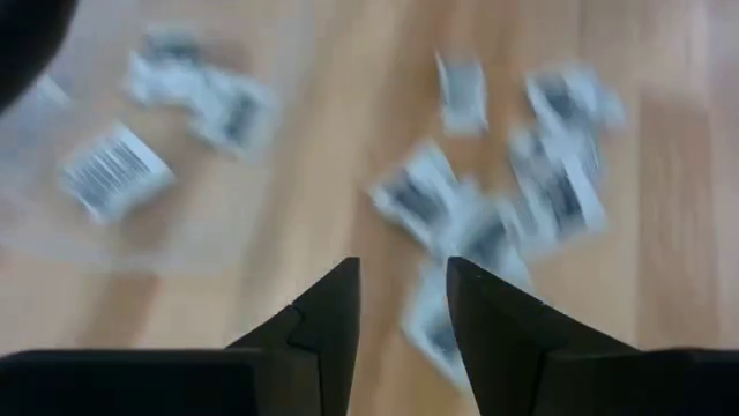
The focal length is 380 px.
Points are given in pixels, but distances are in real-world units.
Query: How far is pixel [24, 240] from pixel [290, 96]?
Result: Approx. 17.0 centimeters
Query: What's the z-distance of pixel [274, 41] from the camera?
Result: Approx. 25.5 centimeters
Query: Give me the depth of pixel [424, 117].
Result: Approx. 23.8 centimeters
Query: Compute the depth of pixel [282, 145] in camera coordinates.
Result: Approx. 23.0 centimeters
